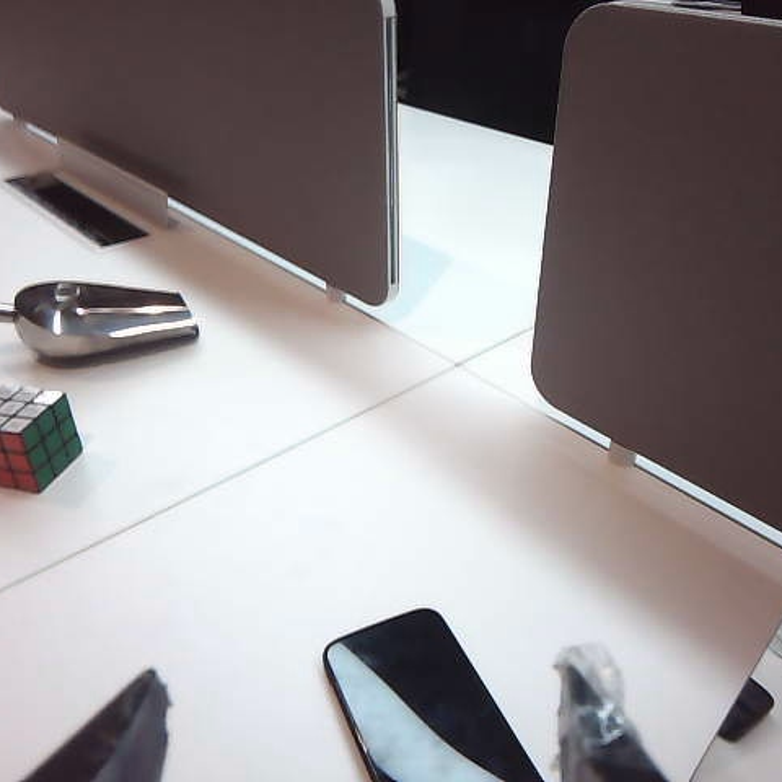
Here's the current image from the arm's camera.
Guess how far the black phone at 426,720 is from the lens. Use mm. Tell me briefly. 420 millimetres, roughly.
Where does the black phone at 426,720 lie vertically with respect to the gripper's line of approach, according to the wrist camera (mm)? Tell me briefly. 298 millimetres down in the wrist view.
